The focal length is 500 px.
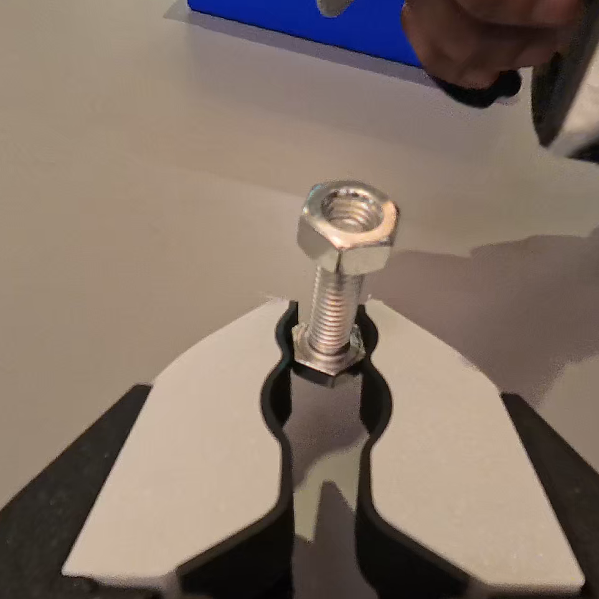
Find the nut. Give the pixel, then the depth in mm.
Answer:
(347, 226), 91 mm

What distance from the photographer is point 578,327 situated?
0.257m

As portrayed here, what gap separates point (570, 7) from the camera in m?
0.141

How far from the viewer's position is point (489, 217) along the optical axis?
1.025ft

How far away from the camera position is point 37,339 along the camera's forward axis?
21.8cm

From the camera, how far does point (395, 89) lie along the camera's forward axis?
40.7 cm

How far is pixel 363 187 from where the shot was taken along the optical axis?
0.094 metres

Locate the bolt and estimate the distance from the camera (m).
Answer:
(326, 319), 0.105 m

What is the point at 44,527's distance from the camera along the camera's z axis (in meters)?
0.068

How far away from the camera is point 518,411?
8.7cm
